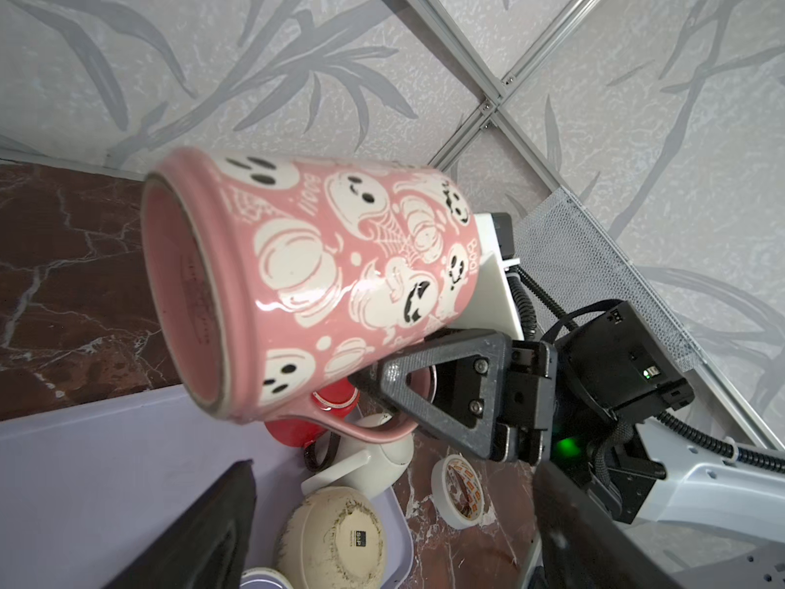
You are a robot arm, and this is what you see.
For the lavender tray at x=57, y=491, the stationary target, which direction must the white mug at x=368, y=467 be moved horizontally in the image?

Left.

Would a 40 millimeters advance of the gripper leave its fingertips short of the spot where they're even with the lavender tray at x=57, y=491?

Yes.

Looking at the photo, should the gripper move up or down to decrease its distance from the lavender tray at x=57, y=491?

Down.

